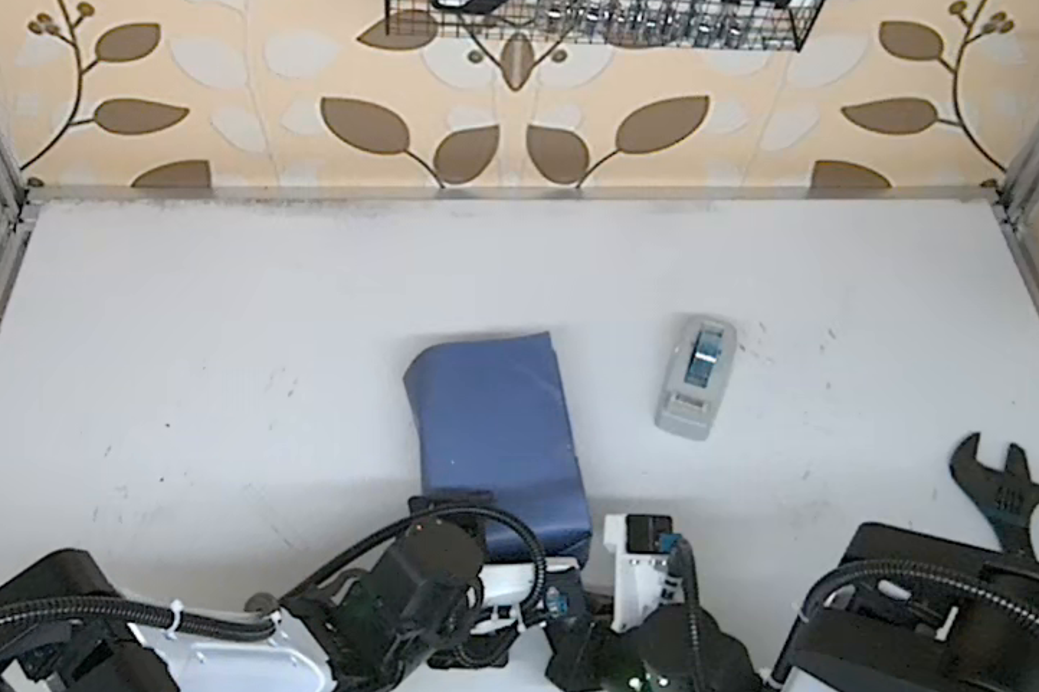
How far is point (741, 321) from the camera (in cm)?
110.4
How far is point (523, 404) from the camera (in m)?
0.971
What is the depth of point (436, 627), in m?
0.719
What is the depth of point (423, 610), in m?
0.704
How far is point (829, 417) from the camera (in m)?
1.044
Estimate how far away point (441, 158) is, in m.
1.235
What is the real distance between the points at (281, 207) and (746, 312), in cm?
53.1
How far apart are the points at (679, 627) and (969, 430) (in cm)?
45.5
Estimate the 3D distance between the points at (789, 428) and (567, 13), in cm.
45.1
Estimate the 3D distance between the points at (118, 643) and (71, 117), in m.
0.819
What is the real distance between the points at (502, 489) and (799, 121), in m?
0.568
